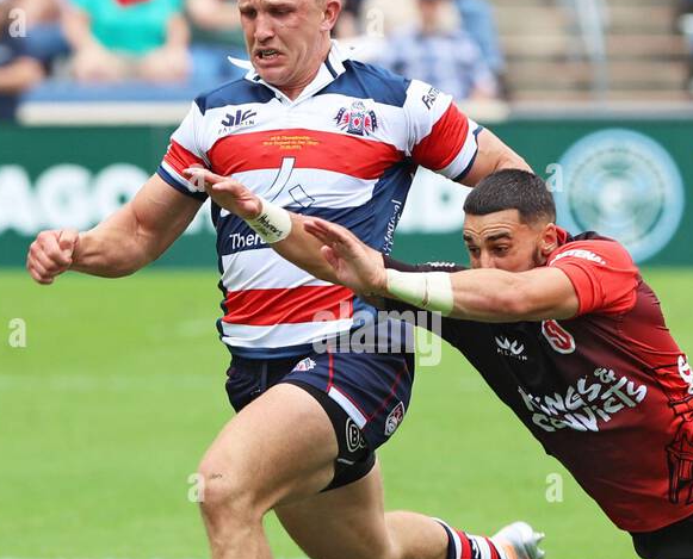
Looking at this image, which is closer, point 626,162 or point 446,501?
point 446,501

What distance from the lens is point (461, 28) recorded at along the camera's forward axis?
85.5 feet

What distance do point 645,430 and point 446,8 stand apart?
1802 centimetres

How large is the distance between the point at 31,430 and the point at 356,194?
26.1ft

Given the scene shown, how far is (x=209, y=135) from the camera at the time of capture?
801 cm

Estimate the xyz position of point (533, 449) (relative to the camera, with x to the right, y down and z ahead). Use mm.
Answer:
(1062, 967, 14695)

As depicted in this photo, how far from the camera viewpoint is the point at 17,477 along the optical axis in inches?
548

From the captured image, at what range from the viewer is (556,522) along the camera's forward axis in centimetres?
1254

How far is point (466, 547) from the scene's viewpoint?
8980 millimetres

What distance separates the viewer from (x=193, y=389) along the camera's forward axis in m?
17.3

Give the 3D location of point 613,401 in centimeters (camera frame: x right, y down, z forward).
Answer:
(78, 35, 752)

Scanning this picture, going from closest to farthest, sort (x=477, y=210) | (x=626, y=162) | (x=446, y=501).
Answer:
(x=477, y=210), (x=446, y=501), (x=626, y=162)

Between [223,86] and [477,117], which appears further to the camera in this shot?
[477,117]

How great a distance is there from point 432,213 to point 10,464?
9.51 meters

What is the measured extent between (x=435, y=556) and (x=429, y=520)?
0.41 ft

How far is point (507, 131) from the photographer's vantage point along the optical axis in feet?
77.2

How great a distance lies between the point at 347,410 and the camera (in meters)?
7.61

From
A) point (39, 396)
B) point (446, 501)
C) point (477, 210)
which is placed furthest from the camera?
point (39, 396)

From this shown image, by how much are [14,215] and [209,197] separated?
17.1 meters

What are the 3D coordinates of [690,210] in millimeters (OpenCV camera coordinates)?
(3139, -632, 23747)

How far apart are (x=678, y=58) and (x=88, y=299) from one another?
8158mm

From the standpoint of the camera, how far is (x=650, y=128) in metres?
23.7

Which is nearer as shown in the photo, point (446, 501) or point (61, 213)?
point (446, 501)
